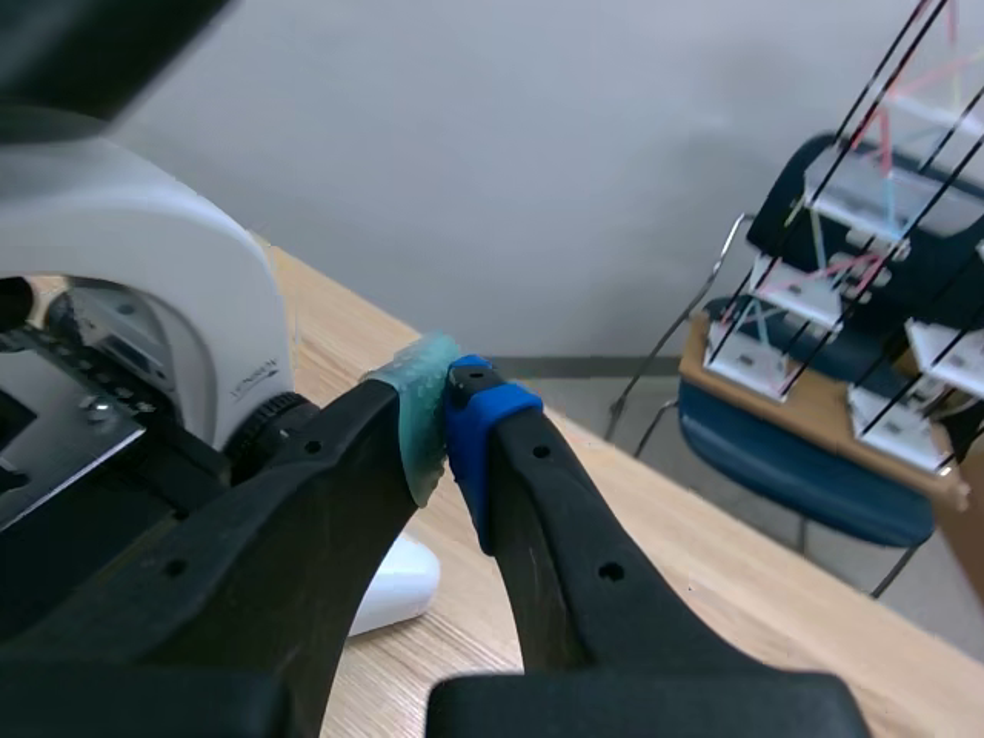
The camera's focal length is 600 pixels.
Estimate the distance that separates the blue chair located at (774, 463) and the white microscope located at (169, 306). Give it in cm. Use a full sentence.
The distance of the blue chair located at (774, 463) from the white microscope located at (169, 306) is about 113.3 cm.

